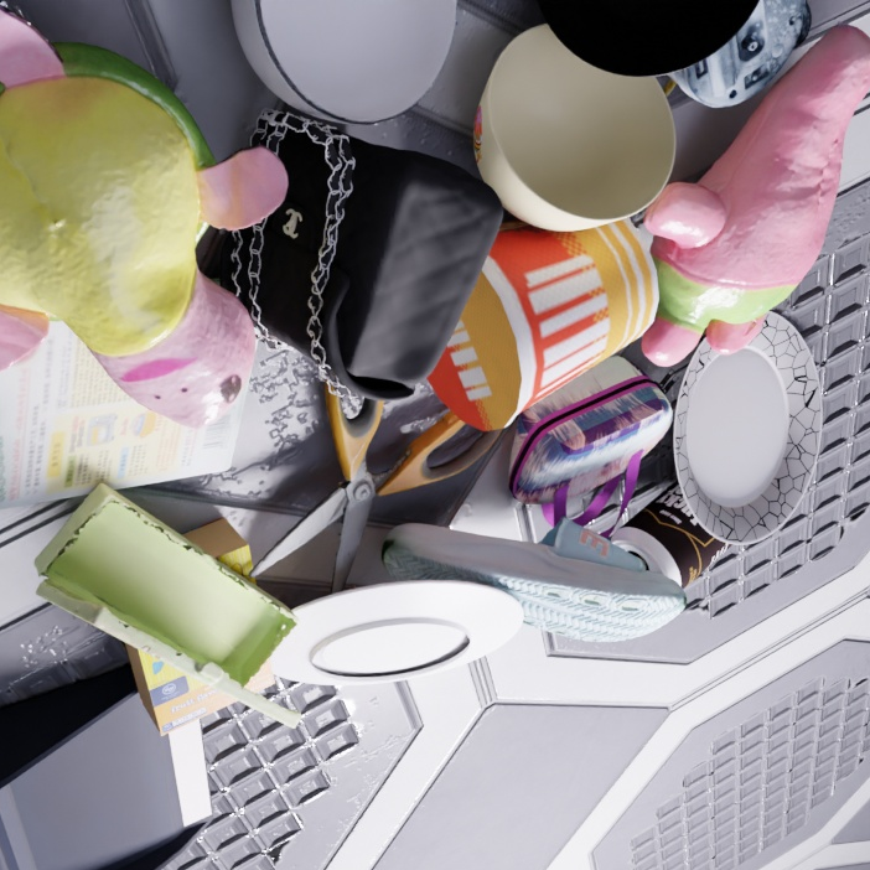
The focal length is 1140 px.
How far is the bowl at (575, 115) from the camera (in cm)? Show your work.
Edges: (546, 24), (546, 230)
Real size: about 12.0 cm
Apparent size = 230 - 24 = 206 px
Distance = focal length * real size / apparent size = 1140 * 12.0 / 206 = 66.4 cm
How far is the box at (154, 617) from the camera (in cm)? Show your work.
Edges: (44, 548), (300, 716)
Real size: about 19.2 cm
Apparent size = sqrt((300 - 44)^2 + (716 - 548)^2) = 306 px
Distance = focal length * real size / apparent size = 1140 * 19.2 / 306 = 71.5 cm
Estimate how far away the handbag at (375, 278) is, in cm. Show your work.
Edges: (253, 139), (493, 245)
Real size: about 13.4 cm
Apparent size = sqrt((493 - 253)^2 + (245 - 139)^2) = 262 px
Distance = focal length * real size / apparent size = 1140 * 13.4 / 262 = 58.3 cm
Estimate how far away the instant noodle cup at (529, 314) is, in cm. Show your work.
Edges: (427, 379), (647, 234)
Real size: about 16.6 cm
Apparent size = sqrt((647 - 427)^2 + (379 - 234)^2) = 263 px
Distance = focal length * real size / apparent size = 1140 * 16.6 / 263 = 72.0 cm
